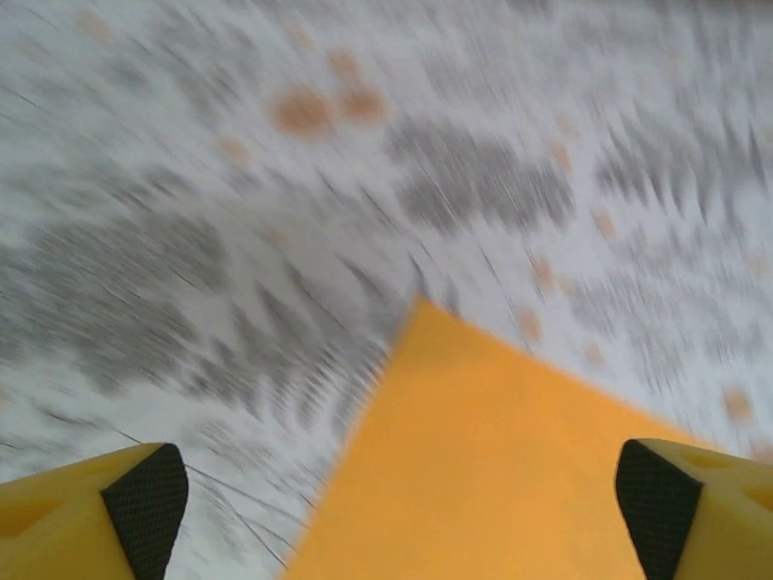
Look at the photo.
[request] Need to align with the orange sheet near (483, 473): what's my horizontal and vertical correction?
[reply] Slide 0.05 m right and 0.12 m down.
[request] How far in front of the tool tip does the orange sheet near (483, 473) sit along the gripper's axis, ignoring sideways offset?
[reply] About 0.11 m, forward only.
